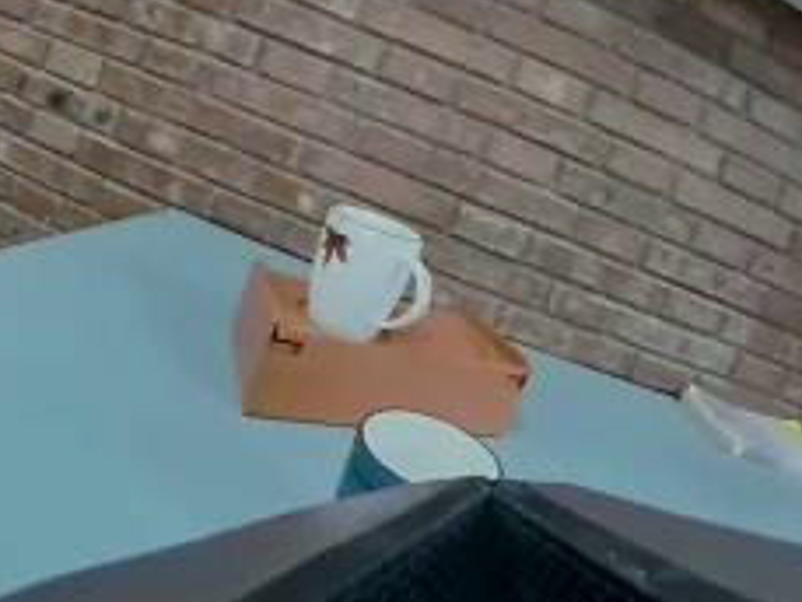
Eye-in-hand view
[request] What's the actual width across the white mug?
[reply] 3.4 inches
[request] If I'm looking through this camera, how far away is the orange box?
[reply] 16.5 inches
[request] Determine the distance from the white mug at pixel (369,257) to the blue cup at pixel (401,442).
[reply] 5.9 inches
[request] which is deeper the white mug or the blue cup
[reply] the white mug
